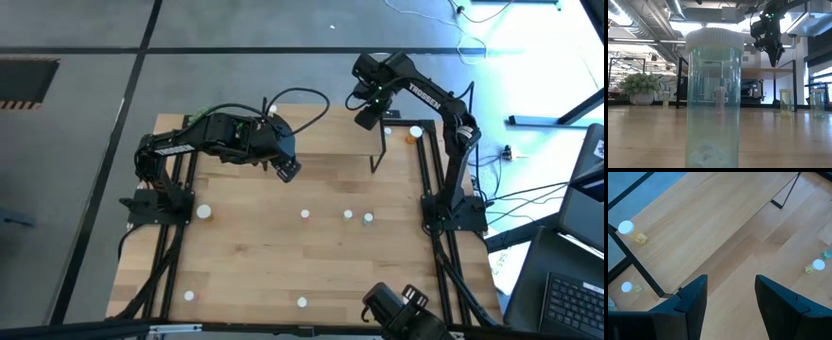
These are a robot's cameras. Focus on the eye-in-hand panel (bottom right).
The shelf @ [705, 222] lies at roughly 334 millimeters from the camera.
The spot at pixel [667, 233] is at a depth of 330 millimeters.
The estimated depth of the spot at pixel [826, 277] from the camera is 431 millimeters.
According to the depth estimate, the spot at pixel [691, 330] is 74 millimeters from the camera.
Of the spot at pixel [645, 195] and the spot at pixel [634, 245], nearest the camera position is the spot at pixel [634, 245].
